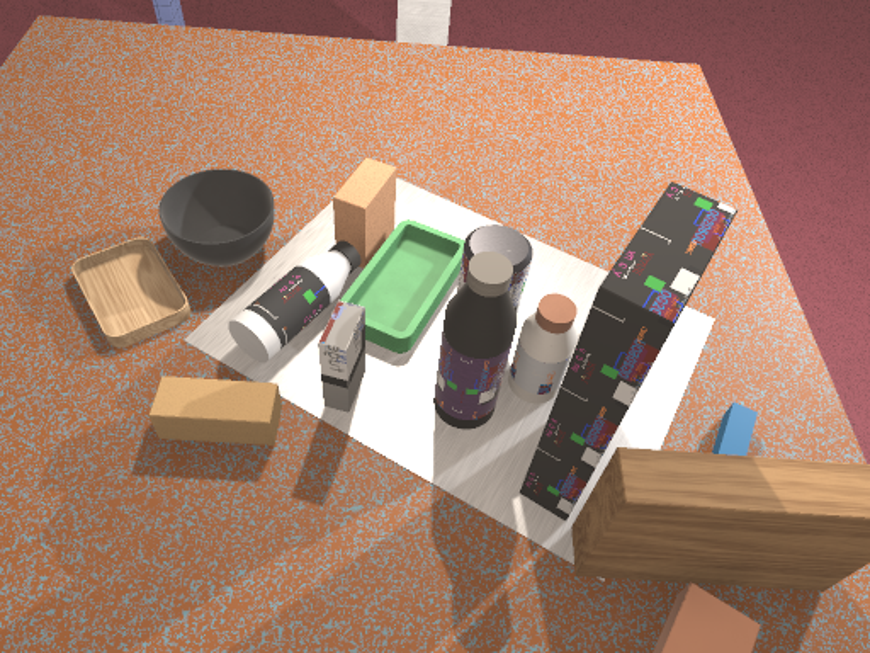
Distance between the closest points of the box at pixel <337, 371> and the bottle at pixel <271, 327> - 0.044 m
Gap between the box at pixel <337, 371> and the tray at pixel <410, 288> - 0.031 m
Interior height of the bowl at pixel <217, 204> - 0.052 m
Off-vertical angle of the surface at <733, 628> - 90°
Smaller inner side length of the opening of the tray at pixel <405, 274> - 0.060 m
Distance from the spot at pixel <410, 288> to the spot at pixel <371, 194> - 0.095 m
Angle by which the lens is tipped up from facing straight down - 39°
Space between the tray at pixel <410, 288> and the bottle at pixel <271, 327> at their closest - 0.006 m
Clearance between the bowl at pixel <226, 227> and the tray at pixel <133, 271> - 0.018 m
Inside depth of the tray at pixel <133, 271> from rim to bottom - 0.014 m
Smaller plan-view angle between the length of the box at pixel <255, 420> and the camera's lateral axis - 1°
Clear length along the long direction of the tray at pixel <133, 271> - 0.104 m
